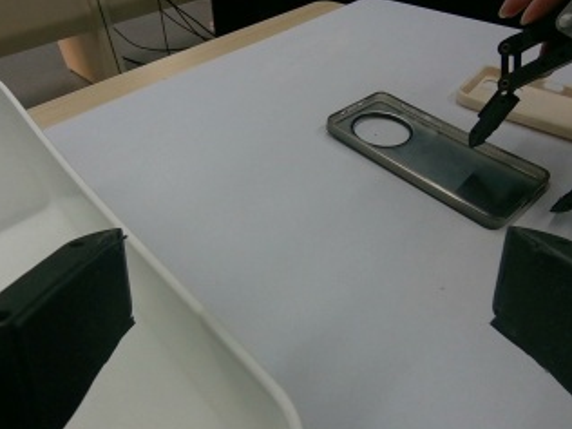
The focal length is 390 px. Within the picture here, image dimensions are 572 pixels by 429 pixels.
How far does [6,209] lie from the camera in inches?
10.28

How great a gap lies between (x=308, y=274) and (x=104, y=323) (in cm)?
17.0

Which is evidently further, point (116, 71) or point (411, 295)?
point (116, 71)

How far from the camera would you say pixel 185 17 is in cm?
179.3

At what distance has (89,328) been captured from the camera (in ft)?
0.246

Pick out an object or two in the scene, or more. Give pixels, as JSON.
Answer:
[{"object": "grey see-through phone case", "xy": [438, 158]}]

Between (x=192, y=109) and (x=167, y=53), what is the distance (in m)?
1.907

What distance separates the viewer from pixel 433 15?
1.846 ft

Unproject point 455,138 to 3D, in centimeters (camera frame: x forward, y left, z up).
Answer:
(34.1, -14.6, 6.6)

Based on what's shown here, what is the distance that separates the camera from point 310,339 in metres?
0.210

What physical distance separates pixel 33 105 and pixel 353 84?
185.6 centimetres

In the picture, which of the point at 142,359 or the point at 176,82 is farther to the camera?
the point at 176,82

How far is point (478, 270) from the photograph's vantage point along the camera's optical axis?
0.243 metres

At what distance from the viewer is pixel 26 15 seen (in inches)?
52.91

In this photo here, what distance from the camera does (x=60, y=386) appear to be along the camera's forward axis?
0.067m

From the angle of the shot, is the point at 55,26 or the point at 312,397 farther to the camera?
the point at 55,26

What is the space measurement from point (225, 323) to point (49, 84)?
2143 mm

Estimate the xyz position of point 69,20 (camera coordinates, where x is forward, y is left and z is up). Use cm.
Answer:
(144.5, 81.0, 72.5)
